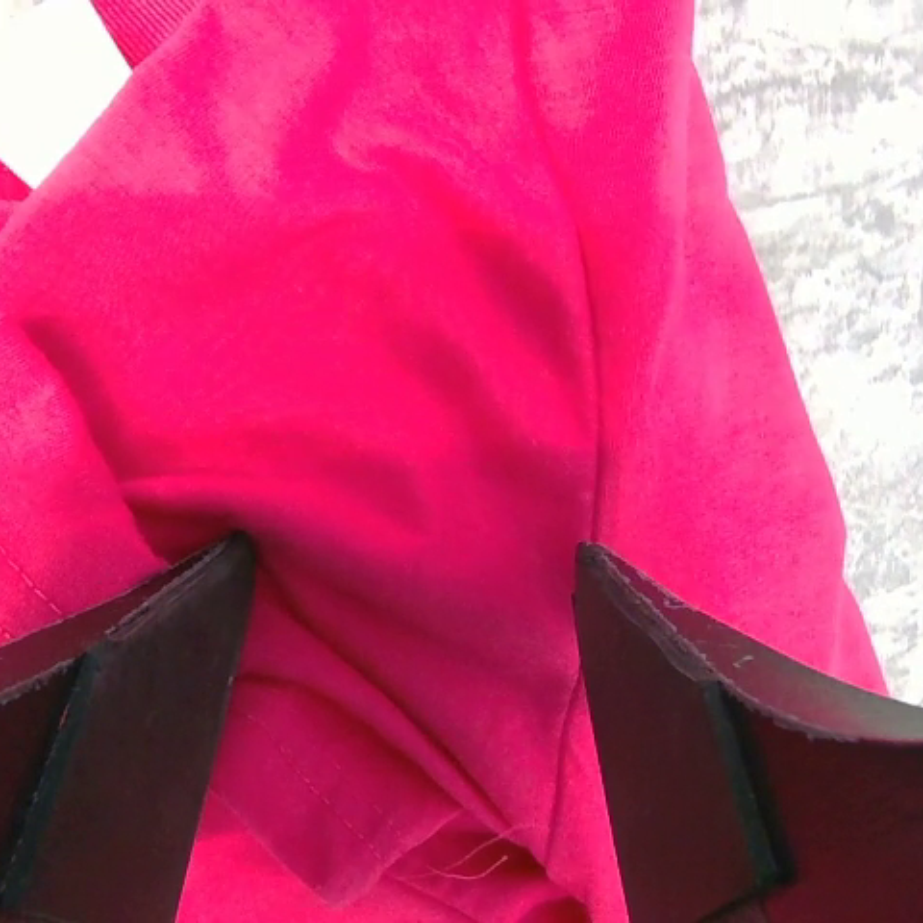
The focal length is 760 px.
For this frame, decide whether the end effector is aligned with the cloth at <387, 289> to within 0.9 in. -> no
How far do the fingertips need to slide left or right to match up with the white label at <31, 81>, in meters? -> left 0.067 m
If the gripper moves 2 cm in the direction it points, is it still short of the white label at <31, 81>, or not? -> yes
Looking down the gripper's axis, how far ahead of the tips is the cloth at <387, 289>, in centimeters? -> 3.7 cm
